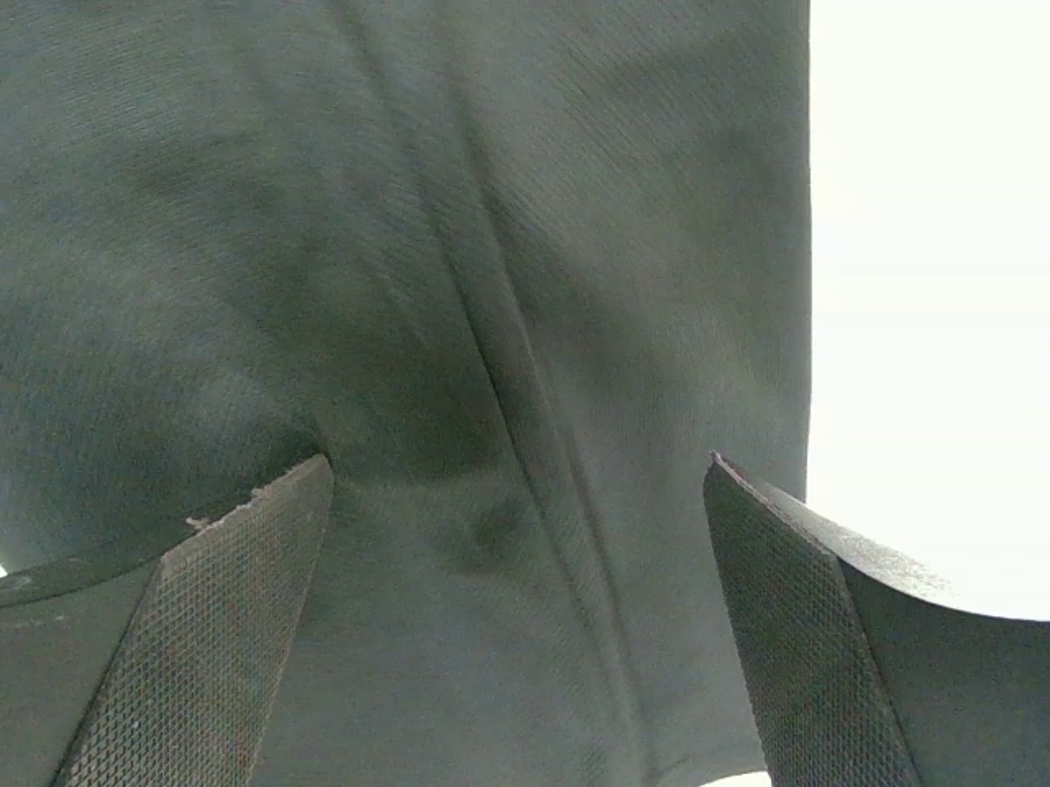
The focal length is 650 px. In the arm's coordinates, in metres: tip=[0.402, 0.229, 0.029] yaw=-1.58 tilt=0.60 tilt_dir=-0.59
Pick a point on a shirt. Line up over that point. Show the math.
Shirt: pixel (494, 246)
Going straight down, the gripper lands at: (502, 453)
Offset right in the picture ~ 0.000 m
Offset up in the picture ~ 0.050 m
Picture right, in the arm's axes = (cos(yaw), sin(yaw)) = (cos(-1.58), sin(-1.58)) = (-0.009, -1.000)
Picture up, in the arm's axes = (-sin(yaw), cos(yaw)) = (1.000, -0.009)
Move = offset right * picture right + offset up * picture up = 0.000 * (-0.009, -1.000) + 0.050 * (1.000, -0.009) = (0.050, 0.000) m
Goal = tip + move = (0.402, 0.229) + (0.050, 0.000) = (0.452, 0.229) m
Distance to move = sqrt(0.050**2 + 0.000**2) = 0.050 m
Lined up already (within 0.02 m)? 0.050 >= 0.02, so no
